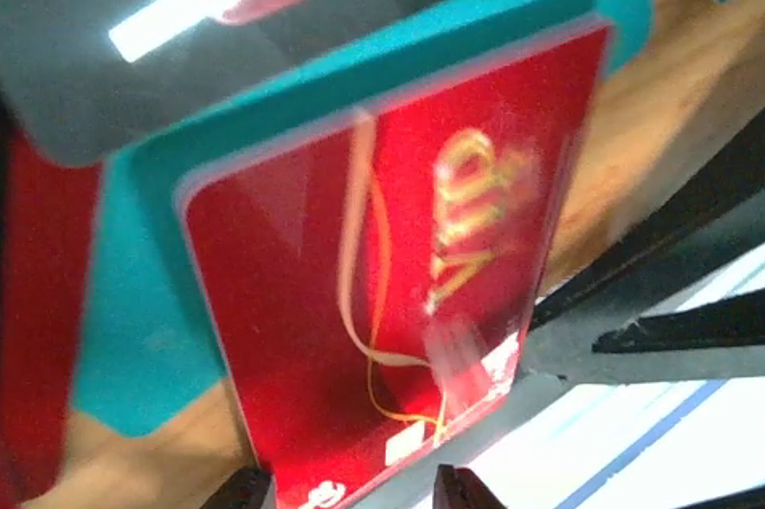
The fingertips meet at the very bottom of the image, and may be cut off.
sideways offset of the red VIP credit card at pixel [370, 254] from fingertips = 0.002 m to the right
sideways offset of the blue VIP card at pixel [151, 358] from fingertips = 0.022 m to the left
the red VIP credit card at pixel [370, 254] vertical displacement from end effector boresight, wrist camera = 0.041 m up
